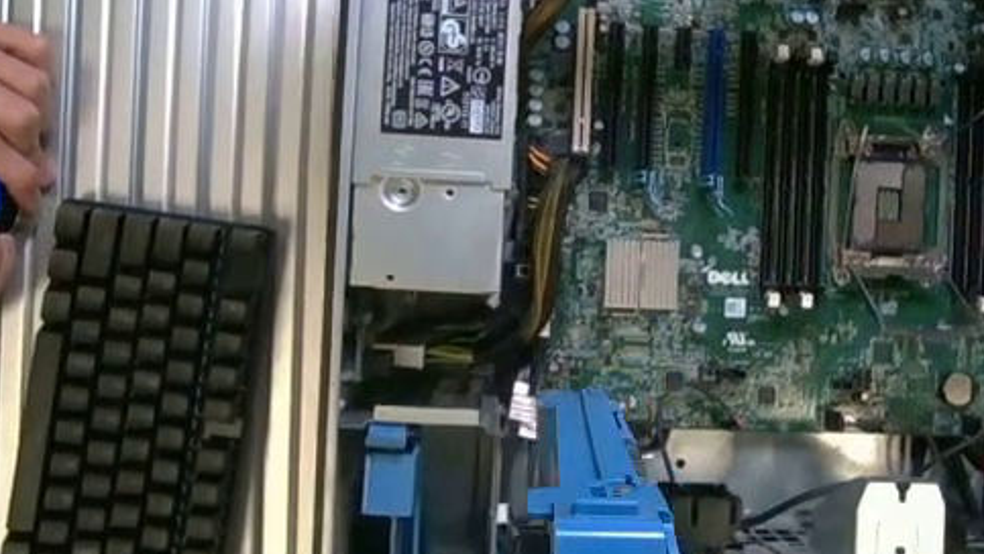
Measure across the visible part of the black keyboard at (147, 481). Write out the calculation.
Physical size ≈ 12.2 cm
Edges: (19, 460), (232, 496)
Apparent size = √((232 − 19)² + (496 − 460)²) = 216 px
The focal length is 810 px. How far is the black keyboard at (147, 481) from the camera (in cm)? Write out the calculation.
Depth = focal length × physical size / apparent size = 810 × 12.2 / 216 = 45.8 cm
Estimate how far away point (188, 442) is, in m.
0.46
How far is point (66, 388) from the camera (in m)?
0.46
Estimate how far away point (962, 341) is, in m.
0.51
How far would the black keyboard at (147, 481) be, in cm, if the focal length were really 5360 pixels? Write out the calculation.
Depth = focal length × physical size / apparent size = 5360 × 12.2 / 216 = 302.7 cm
